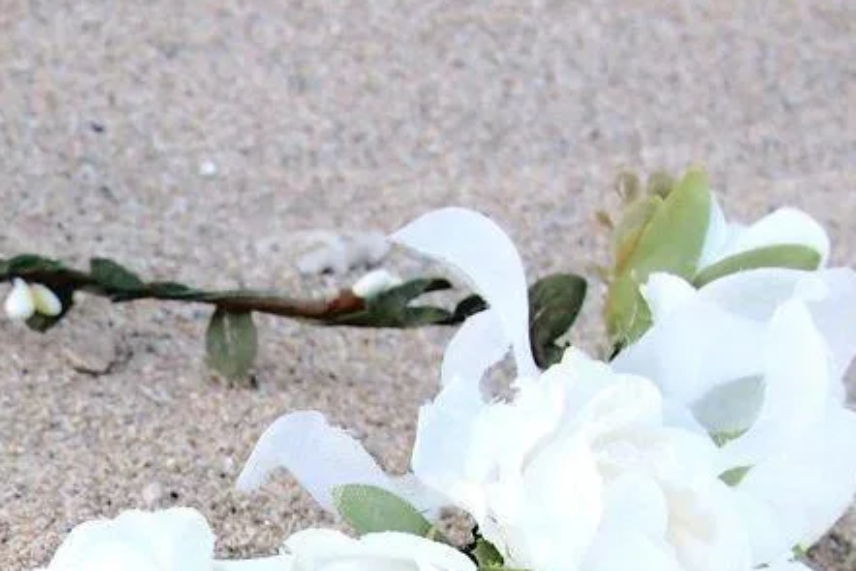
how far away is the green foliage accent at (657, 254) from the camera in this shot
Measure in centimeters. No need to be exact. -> 48 centimetres
